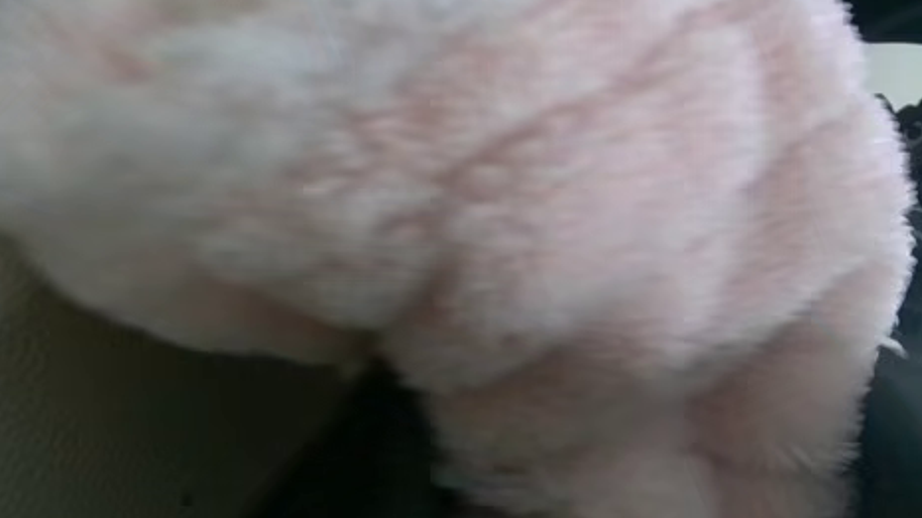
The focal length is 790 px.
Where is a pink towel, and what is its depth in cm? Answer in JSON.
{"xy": [524, 126], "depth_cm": 6.0}
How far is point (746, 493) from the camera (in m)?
0.075
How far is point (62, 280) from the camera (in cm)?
6.7
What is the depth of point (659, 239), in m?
0.063
